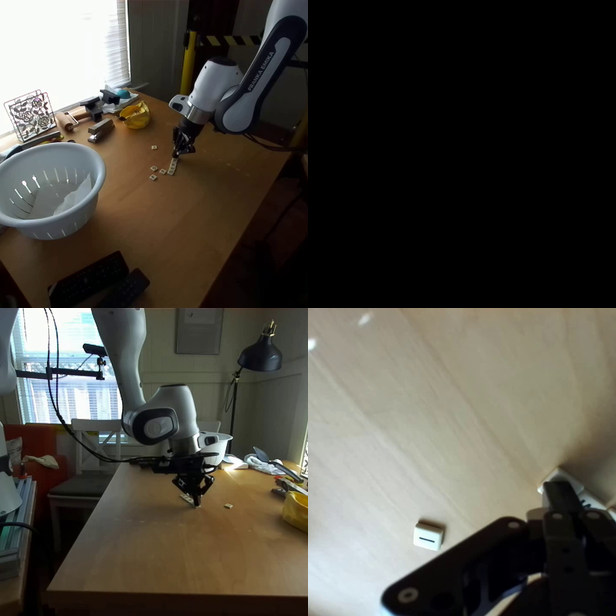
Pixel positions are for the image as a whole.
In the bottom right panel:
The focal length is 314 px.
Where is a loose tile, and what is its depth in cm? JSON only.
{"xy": [427, 536], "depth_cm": 20.6}
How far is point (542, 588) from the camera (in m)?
0.089
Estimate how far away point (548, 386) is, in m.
0.144
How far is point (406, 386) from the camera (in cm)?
15.6
